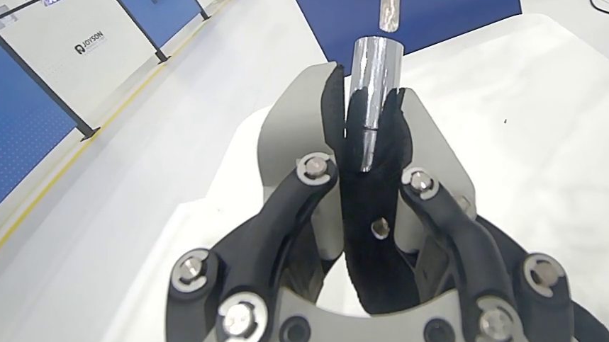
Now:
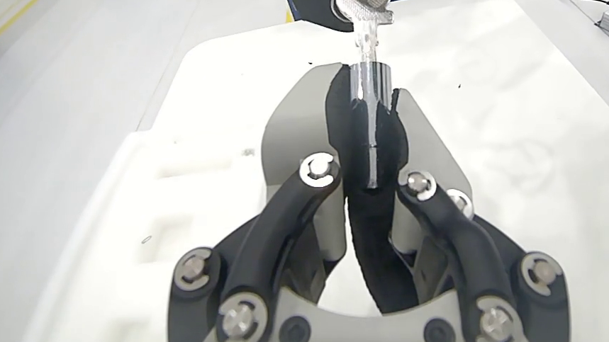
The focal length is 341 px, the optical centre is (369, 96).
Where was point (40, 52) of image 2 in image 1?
[135, 141]
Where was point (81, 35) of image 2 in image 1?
[169, 123]
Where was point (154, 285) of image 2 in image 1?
out of view
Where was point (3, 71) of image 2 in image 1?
[104, 161]
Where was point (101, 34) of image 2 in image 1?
[184, 120]
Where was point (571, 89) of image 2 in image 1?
out of view
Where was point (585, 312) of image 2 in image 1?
out of view
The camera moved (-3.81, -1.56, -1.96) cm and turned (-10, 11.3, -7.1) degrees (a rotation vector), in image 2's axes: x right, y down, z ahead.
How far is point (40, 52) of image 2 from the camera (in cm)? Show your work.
Match in image 1: (135, 141)
Lens distortion: too large to triangulate
Estimated depth ~ 207.4 cm
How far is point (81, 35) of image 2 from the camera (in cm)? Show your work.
Match in image 1: (169, 123)
Lens distortion: too large to triangulate
Estimated depth ~ 212.6 cm
